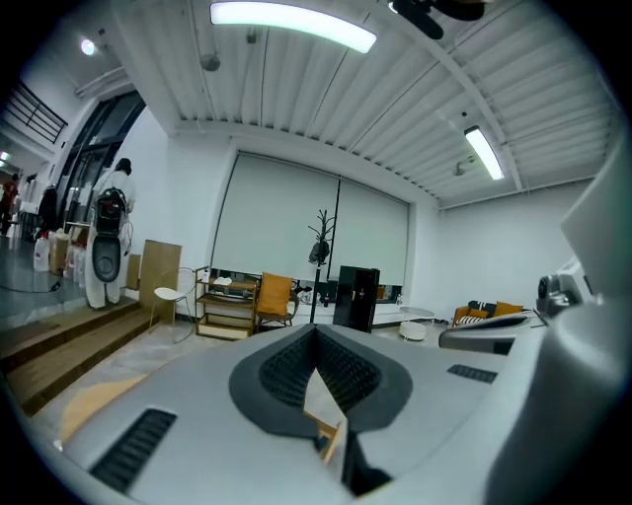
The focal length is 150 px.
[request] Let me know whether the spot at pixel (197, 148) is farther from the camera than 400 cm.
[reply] no
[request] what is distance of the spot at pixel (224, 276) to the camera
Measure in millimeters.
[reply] roughly 2052 mm
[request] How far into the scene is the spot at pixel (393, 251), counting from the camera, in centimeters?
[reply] roughly 276.1 cm
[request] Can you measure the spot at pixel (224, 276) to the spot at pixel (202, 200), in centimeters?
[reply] roughly 113.5 cm
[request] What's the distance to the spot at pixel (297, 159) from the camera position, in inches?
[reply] roughly 86.2 in
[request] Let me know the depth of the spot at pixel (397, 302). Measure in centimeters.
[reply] roughly 277.0 cm
